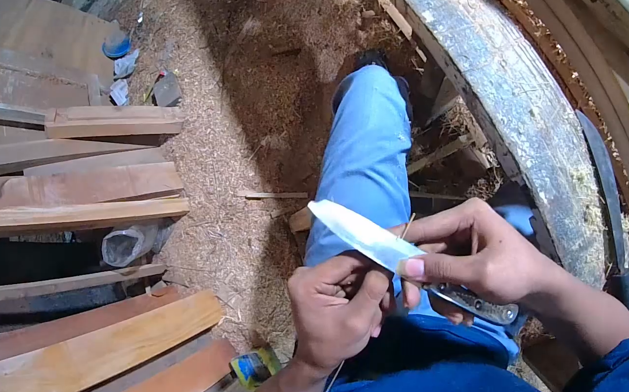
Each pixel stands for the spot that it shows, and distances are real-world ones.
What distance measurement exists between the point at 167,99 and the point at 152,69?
0.313m

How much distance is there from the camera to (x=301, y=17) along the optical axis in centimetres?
101.0

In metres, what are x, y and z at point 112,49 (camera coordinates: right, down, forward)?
(-1.218, -0.814, 1.301)

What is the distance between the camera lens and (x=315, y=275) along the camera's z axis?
0.227 meters

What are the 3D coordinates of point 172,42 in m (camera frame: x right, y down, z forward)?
(-0.708, -0.716, 1.190)

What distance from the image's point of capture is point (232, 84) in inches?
41.31

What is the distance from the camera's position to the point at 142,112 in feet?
3.191

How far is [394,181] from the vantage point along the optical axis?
1.341ft

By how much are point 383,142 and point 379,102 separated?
0.059m

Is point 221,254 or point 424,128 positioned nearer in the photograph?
point 424,128

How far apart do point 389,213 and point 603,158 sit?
32.7cm

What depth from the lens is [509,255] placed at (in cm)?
18.1

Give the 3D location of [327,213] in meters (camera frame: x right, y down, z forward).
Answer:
(0.009, 0.013, 0.223)

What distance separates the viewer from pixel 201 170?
101.8 cm

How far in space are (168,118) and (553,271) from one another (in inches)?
47.07

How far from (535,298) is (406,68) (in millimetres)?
808

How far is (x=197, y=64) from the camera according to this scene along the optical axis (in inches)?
43.87

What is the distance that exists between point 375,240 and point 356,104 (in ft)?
0.824

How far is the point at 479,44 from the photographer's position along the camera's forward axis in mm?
320
